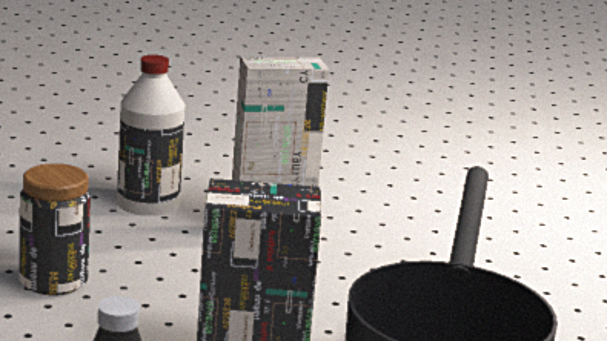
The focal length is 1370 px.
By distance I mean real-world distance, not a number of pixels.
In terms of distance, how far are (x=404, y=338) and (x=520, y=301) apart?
11.1cm

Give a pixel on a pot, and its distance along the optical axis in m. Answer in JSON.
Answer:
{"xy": [457, 321], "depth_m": 1.228}

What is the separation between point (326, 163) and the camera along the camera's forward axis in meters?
1.668

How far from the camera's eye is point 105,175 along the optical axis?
5.168ft

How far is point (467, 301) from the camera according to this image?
1219mm

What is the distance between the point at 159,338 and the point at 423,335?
23.6 centimetres

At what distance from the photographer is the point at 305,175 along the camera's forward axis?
4.695ft

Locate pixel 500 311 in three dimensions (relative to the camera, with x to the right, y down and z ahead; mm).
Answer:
(170, 122, 1206)

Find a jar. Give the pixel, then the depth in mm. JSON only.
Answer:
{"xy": [54, 229], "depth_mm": 1262}

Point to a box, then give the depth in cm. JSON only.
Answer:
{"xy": [280, 120], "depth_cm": 140.0}

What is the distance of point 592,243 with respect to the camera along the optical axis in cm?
151.3

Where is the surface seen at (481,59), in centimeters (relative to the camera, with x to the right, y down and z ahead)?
(27.5, -17.2, 213.0)

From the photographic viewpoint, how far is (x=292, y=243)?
1123 millimetres

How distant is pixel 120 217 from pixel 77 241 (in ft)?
0.637

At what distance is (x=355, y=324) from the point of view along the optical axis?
1.107 metres

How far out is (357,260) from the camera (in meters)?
1.423

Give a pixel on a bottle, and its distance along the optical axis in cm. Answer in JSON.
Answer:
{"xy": [151, 142], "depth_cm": 144.9}
